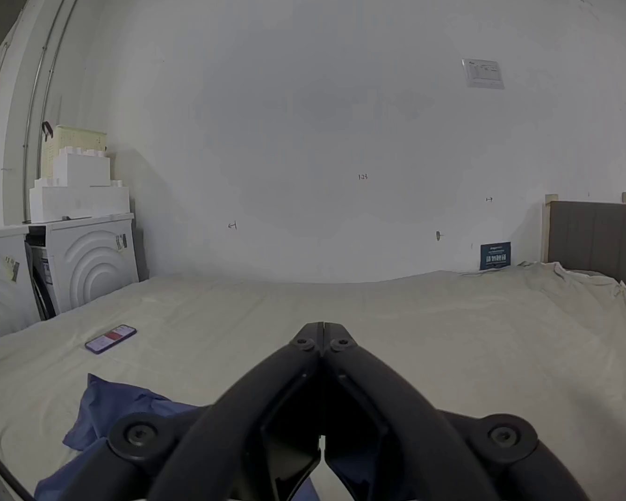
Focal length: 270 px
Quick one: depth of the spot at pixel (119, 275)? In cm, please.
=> Around 115.8 centimetres
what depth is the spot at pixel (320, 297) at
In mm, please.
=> Around 998 millimetres
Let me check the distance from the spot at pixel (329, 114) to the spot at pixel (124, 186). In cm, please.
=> Around 132.2 centimetres
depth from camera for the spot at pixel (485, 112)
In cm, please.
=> Around 97.6 centimetres
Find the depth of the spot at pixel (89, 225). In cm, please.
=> Around 96.0 centimetres
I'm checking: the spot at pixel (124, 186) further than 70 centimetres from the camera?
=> Yes
